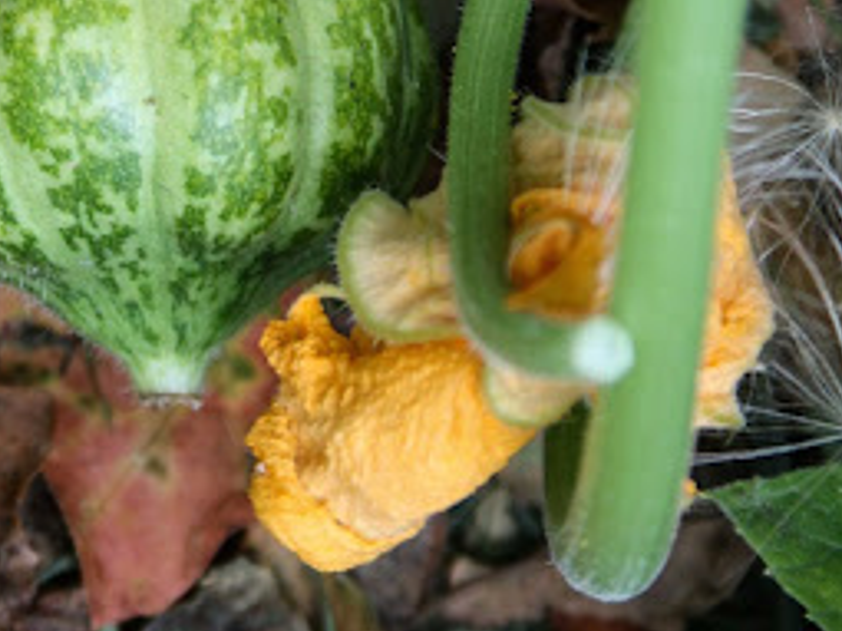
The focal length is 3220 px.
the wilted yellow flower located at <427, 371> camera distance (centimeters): 47.3
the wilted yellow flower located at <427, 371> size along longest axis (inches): 3.3
